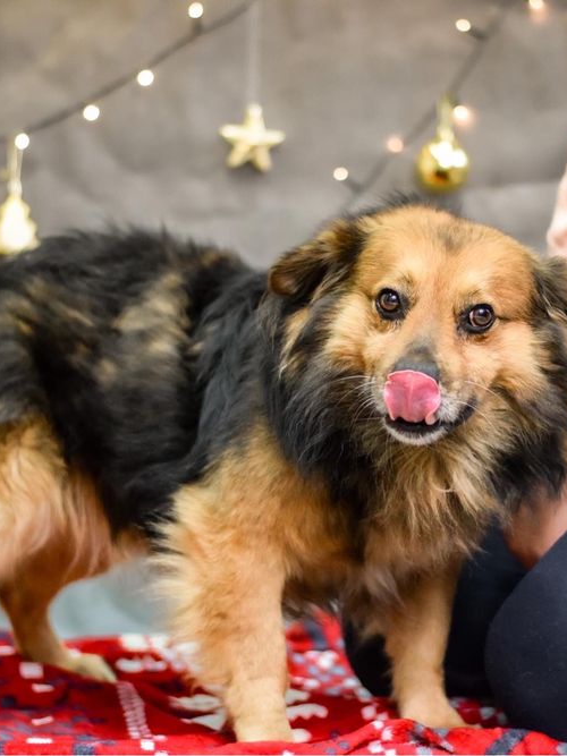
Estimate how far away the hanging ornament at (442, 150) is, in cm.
316.8
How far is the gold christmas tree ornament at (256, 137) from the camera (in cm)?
318.6
